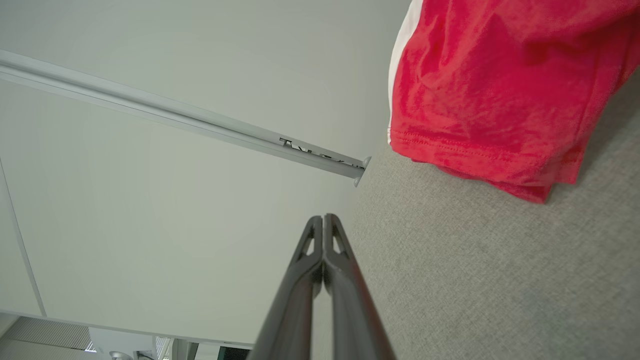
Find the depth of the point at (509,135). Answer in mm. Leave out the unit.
146
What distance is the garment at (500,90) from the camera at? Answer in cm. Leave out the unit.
13.9
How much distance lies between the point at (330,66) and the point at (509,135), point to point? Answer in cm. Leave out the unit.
56.3
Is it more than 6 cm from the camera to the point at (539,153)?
Yes.
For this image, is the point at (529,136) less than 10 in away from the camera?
Yes.
